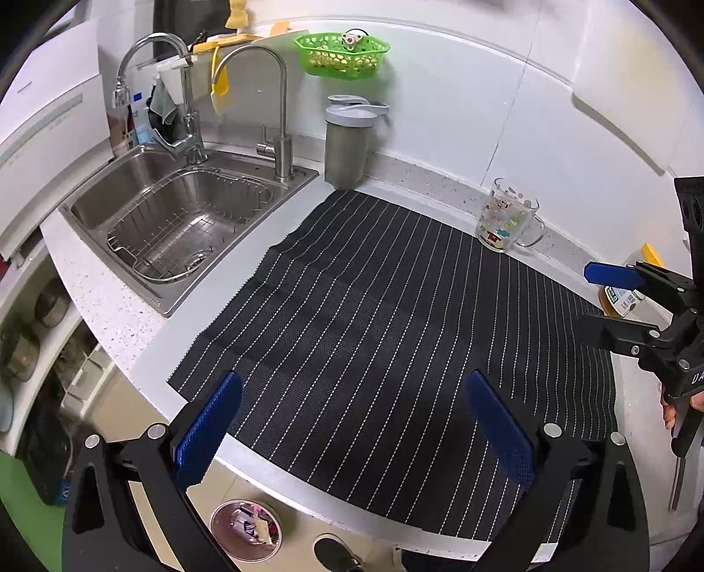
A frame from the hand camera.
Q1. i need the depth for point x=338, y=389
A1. That's 0.262m.

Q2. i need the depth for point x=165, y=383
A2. That's 0.234m.

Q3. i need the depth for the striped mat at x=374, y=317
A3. That's 0.318m.

